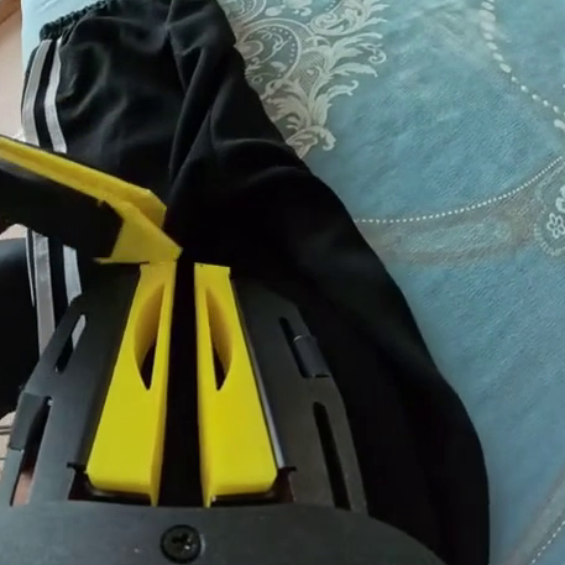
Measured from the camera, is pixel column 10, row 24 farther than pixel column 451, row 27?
yes
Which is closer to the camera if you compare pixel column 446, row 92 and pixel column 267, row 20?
pixel column 446, row 92
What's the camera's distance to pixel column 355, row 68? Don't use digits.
thirty centimetres
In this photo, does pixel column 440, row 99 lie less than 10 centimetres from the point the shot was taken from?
no
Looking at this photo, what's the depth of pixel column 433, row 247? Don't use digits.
twenty-five centimetres
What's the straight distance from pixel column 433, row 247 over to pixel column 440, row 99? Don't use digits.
fourteen centimetres
